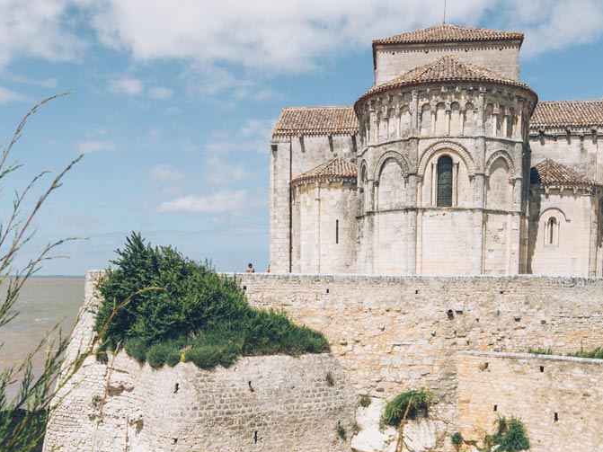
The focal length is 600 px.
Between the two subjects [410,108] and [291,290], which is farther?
[410,108]

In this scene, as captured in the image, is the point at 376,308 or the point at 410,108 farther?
the point at 410,108

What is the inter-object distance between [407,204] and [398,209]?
0.35 meters

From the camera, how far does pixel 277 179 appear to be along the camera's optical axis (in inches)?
931

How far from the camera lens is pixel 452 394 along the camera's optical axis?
14.4 m

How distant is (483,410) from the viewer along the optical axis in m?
14.1

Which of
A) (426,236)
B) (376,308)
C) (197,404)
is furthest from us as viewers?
(426,236)

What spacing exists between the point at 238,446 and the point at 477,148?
37.0ft

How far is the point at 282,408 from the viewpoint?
13.0 m

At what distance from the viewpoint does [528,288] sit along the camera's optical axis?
15065 millimetres

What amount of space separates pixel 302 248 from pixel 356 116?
5.18 m

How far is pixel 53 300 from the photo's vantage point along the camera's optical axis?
6757cm

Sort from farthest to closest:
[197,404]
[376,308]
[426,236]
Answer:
[426,236], [376,308], [197,404]

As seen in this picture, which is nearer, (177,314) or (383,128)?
(177,314)

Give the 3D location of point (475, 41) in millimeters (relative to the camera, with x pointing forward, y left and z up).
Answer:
(22726, -6214, 6253)

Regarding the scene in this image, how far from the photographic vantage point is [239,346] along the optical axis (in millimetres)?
13054

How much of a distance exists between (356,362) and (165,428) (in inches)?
195

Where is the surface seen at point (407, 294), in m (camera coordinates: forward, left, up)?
(14.79, -2.64, -1.81)

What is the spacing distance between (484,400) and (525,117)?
9.24m

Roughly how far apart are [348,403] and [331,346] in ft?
4.90

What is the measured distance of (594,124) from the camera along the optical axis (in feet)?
75.2

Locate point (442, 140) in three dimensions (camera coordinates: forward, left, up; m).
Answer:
(18.44, -4.19, 2.32)

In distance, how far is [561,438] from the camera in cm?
1282
